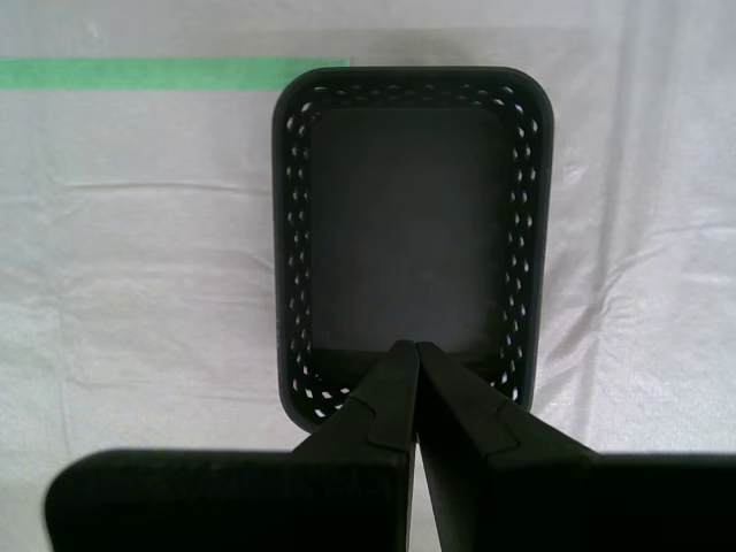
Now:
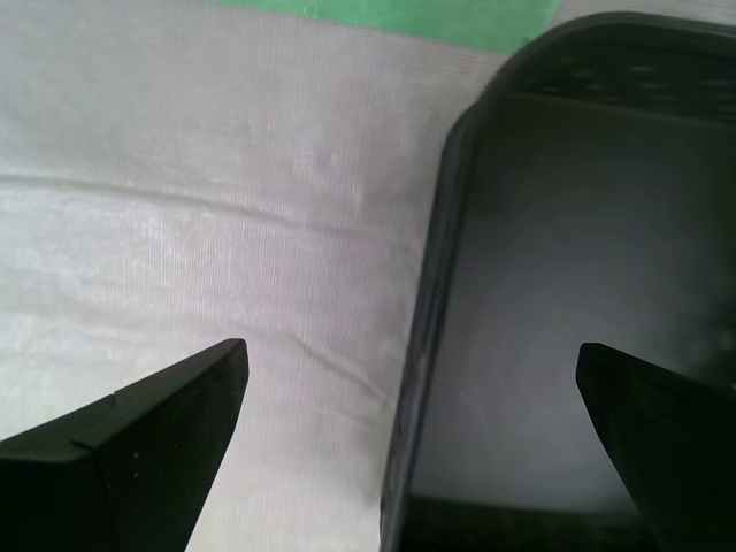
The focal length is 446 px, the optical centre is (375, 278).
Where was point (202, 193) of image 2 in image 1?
[194, 181]
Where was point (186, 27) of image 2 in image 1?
[180, 101]
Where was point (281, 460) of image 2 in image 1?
[250, 335]
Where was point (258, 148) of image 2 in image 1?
[218, 154]
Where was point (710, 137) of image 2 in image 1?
[445, 114]
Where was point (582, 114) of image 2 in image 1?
[374, 113]
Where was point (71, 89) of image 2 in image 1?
[130, 138]
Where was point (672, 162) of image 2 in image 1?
[429, 130]
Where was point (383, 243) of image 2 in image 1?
hidden
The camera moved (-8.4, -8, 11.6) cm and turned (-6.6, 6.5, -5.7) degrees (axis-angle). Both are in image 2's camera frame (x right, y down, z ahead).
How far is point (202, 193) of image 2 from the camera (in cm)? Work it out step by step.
In image 1: (194, 181)
Lens distortion: small
Without the rotation = (194, 181) rotated by (6.6, -6.5, 5.7) degrees = (138, 96)
Parallax in y = 96 - 193 = -97 px
Pixels from centre = 96 - 278 = -182 px
Depth = (focal length * move down - pixels from centre * move ahead) / parallax = (446 * (-8) - (-182) * 11.6) / (-97) = (-3568 - (-2111.2)) / (-97) = -1456.8 / (-97) = 15.0 cm
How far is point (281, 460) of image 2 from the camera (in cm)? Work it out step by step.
In image 1: (250, 335)
Lens distortion: small
Without the rotation = (250, 335) rotated by (6.6, -6.5, 5.7) degrees = (192, 269)
Parallax in y = 269 - 460 = -191 px
Pixels from centre = 269 - 278 = -9 px
Depth = (focal length * move down - pixels from centre * move ahead) / parallax = (446 * (-8) - (-9) * 11.6) / (-191) = (-3568 - (-104.4)) / (-191) = -3463.6 / (-191) = 18.1 cm
